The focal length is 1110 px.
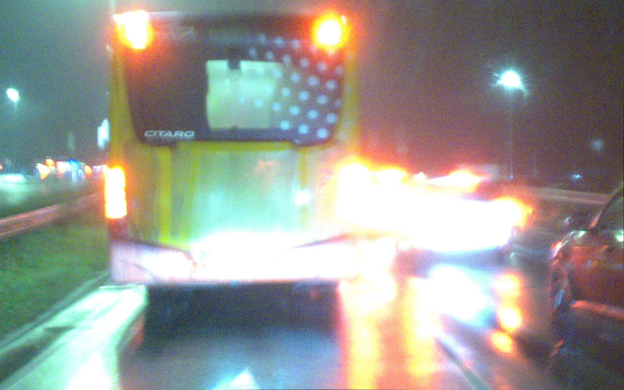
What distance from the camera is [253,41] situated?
423 inches

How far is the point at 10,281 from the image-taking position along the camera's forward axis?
44.5 ft

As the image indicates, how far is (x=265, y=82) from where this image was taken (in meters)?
10.7

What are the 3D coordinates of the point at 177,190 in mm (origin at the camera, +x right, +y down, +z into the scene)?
(-1279, -1, 10732)

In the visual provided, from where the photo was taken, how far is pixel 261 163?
10.7 meters

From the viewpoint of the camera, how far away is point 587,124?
61.9 meters

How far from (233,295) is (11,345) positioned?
2.14 m

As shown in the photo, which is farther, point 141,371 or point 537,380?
point 141,371

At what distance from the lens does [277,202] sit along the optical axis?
1074 cm

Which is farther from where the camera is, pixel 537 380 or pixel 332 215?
pixel 332 215

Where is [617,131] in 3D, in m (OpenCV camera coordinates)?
(17.02, -3.27, 61.72)

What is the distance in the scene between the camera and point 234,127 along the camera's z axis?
35.2 feet

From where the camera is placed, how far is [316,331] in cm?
1058

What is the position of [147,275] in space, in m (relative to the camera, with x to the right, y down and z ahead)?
(-1.57, 0.81, 10.74)

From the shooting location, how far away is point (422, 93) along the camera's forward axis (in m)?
58.4

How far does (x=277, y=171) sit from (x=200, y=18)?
64.7 inches

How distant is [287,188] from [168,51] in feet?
5.70

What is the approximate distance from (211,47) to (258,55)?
0.46 meters

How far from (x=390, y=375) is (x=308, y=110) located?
3.19m

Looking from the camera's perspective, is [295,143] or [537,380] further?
[295,143]

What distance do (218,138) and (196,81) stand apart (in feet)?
1.93
